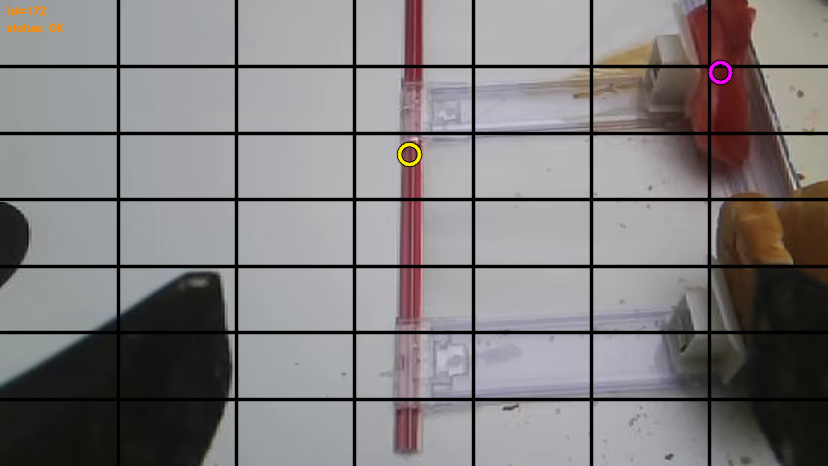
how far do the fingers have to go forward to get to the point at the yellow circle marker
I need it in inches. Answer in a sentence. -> Ignoring sideways offset, the point at the yellow circle marker is ahead of the fingertips along the approach axis by 10.3 in.
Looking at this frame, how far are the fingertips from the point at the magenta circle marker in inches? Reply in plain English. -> Distance from the fingertips to the point at the magenta circle marker: 10.3 in.
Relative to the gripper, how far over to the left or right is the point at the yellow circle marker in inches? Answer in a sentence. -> To line the gripper up with the point at the yellow circle marker, it needs to move 1.5 in to the left.
